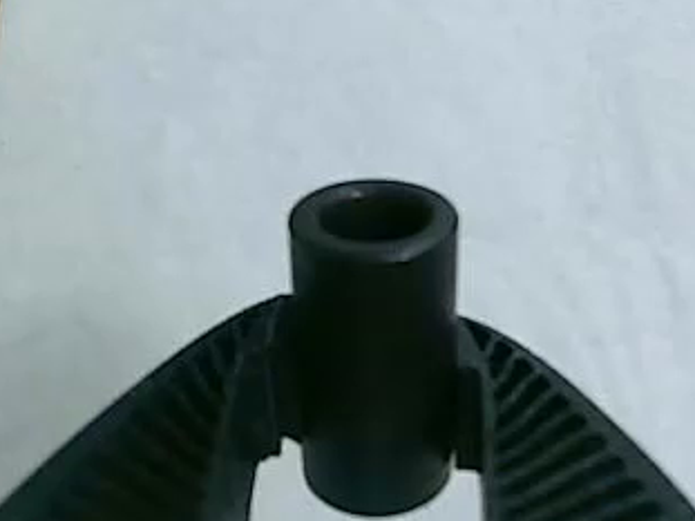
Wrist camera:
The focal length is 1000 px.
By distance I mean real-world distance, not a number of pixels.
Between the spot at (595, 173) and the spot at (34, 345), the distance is 135 mm.
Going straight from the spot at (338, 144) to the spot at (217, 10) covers 52 mm.
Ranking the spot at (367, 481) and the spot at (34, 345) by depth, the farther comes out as the spot at (34, 345).
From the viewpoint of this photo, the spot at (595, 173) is 243 mm away.
